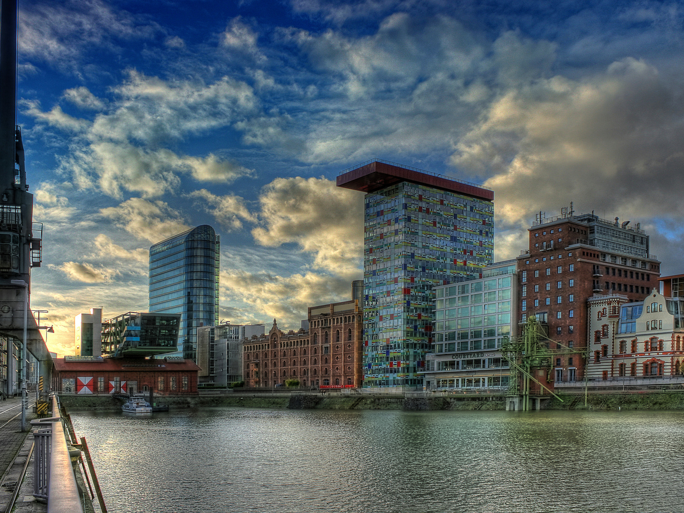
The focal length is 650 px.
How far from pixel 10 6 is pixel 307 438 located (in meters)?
43.4

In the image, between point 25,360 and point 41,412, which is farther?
point 25,360

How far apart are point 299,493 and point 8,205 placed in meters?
23.6

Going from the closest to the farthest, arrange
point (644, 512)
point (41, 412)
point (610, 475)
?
1. point (644, 512)
2. point (610, 475)
3. point (41, 412)

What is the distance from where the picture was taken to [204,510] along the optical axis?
28.5 m

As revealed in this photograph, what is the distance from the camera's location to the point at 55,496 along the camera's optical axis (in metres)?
11.3

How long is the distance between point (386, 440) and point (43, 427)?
150 feet

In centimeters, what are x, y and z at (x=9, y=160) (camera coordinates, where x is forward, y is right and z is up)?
(3855, -2007, 581)

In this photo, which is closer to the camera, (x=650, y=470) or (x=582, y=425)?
(x=650, y=470)

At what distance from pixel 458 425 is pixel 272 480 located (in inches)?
1708

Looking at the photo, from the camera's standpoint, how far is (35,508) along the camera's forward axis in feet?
49.1

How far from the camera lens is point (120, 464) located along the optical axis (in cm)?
4360

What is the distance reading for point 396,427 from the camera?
2914 inches

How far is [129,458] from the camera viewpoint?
153 ft

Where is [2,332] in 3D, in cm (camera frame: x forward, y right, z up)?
(3935, -2093, -467)

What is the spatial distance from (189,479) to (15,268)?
15.8m

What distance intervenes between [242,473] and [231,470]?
74.9 inches

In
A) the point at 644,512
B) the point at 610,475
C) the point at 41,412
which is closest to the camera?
the point at 644,512

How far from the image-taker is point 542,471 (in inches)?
1506

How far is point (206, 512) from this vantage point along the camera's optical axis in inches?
1104

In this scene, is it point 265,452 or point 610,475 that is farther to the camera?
point 265,452

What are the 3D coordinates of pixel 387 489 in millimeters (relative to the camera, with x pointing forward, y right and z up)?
(33588, 2376, -12134)

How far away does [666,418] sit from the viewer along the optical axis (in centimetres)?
7670
